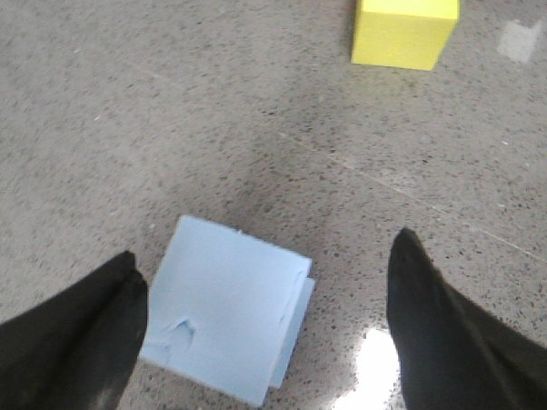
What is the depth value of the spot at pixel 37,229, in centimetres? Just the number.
31.8

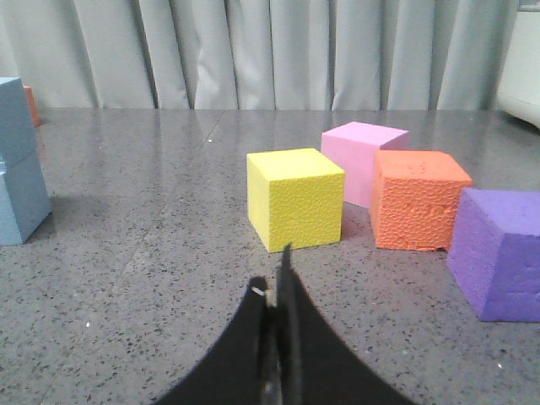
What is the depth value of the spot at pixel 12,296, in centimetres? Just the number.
26.9

